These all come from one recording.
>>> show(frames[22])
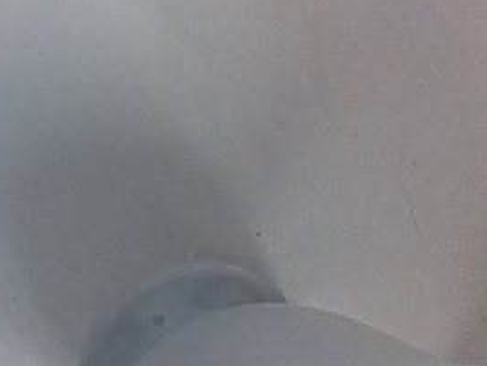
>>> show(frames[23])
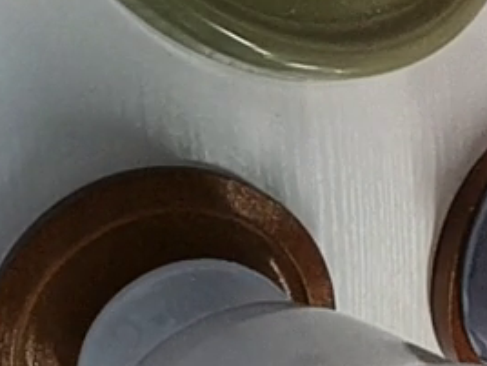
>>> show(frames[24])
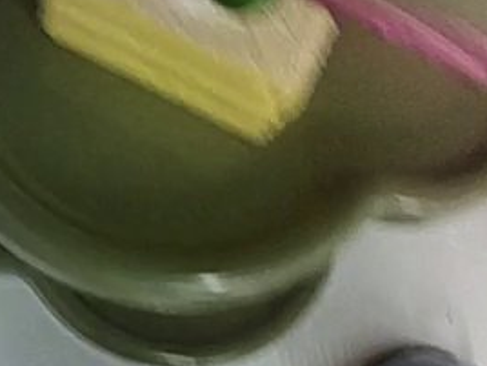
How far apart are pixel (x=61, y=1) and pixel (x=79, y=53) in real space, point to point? 2.0cm.
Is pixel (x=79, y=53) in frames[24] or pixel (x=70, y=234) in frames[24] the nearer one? Pixel (x=70, y=234) in frames[24].
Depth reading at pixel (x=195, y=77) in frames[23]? 17.3cm.
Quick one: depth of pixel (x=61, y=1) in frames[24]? 14.5cm.
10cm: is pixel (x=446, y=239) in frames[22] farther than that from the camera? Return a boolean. True
